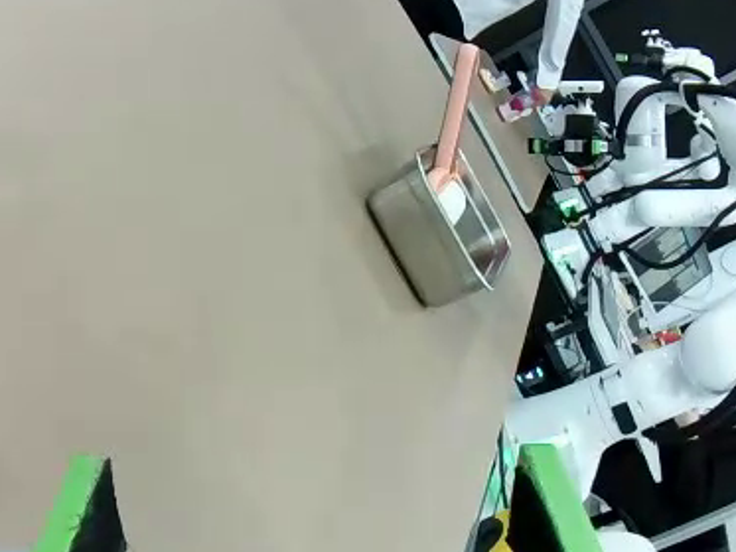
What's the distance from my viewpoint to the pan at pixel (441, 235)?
approximately 21.3 inches

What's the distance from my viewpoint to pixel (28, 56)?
approximately 11.5 inches

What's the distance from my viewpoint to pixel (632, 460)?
approximately 92.9 inches

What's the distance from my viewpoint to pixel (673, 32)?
approximately 172.9 inches

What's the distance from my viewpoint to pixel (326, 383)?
approximately 15.5 inches

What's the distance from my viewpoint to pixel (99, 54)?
approximately 13.5 inches

